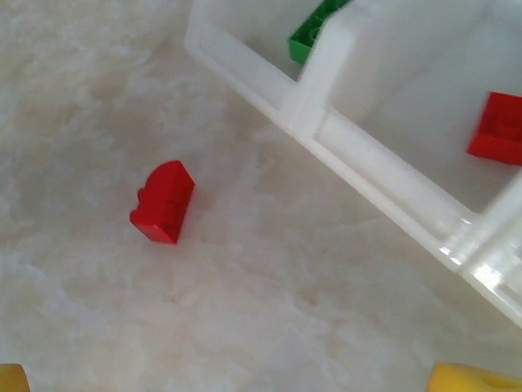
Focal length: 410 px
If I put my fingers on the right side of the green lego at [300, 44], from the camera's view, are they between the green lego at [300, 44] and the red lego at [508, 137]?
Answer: Yes.
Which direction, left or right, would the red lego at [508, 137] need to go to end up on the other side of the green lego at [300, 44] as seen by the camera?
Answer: Left.
